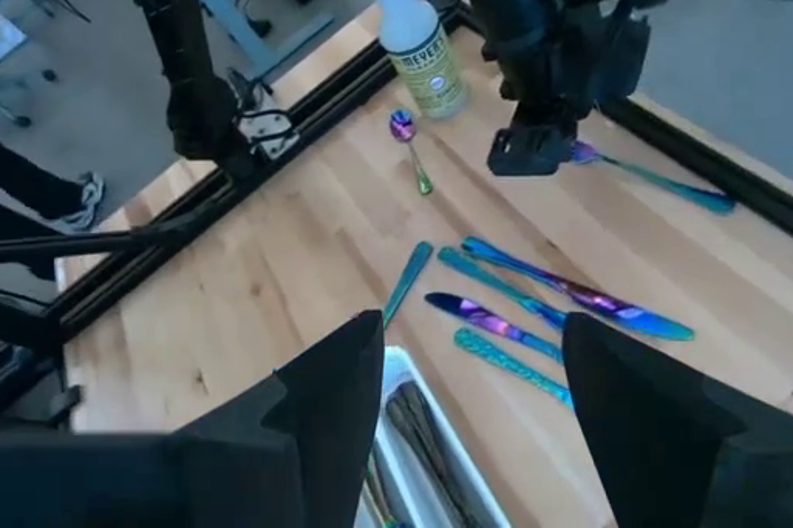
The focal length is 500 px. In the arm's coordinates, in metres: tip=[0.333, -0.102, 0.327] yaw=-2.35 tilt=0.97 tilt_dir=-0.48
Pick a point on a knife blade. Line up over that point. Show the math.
Knife blade: pixel (455, 304)
Spot straight below the gripper: (626, 489)
Error right in the picture ≈ -0.129 m
Error up in the picture ≈ 0.171 m
Picture right, in the arm's axes = (cos(yaw), sin(yaw)) = (cos(-2.35), sin(-2.35)) = (-0.703, -0.711)
Picture up, in the arm's axes = (-sin(yaw), cos(yaw)) = (0.711, -0.703)
Move = error right * picture right + error up * picture up = -0.129 * (-0.703, -0.711) + 0.171 * (0.711, -0.703) = (0.212, -0.028) m
New position = tip + move = (0.333, -0.102) + (0.212, -0.028) = (0.545, -0.130) m
Length of the move = sqrt(0.212^2 + (-0.028)^2) = 0.214 m
Already lined up (within 0.02 m)? 0.214 >= 0.02, so no
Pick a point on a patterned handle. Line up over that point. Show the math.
Patterned handle: pixel (469, 340)
Spot straight below the gripper: (626, 489)
Error right in the picture ≈ -0.117 m
Error up in the picture ≈ 0.132 m
Picture right, in the arm's axes = (cos(yaw), sin(yaw)) = (cos(-2.35), sin(-2.35)) = (-0.703, -0.711)
Picture up, in the arm's axes = (-sin(yaw), cos(yaw)) = (0.711, -0.703)
Move = error right * picture right + error up * picture up = -0.117 * (-0.703, -0.711) + 0.132 * (0.711, -0.703) = (0.176, -0.010) m
New position = tip + move = (0.333, -0.102) + (0.176, -0.010) = (0.509, -0.112) m
Length of the move = sqrt(0.176^2 + (-0.010)^2) = 0.176 m
Already lined up (within 0.02 m)? 0.176 >= 0.02, so no
